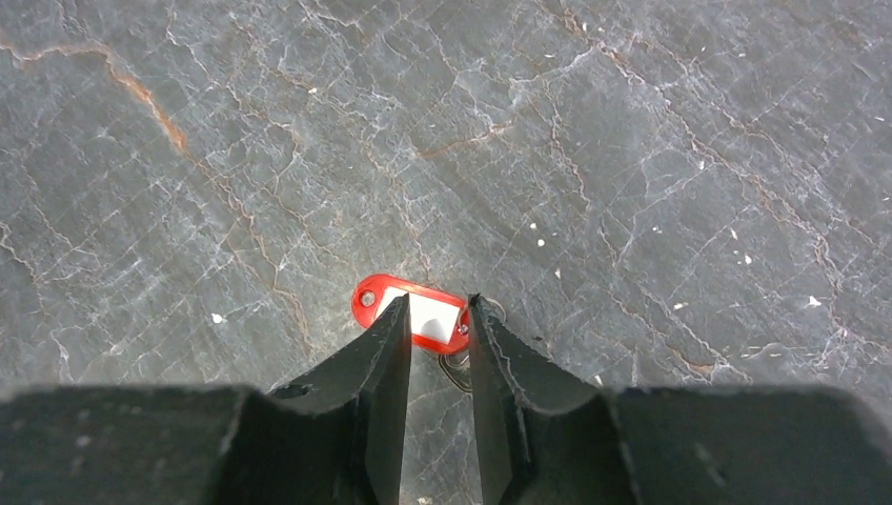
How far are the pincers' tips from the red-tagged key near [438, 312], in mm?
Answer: 22mm
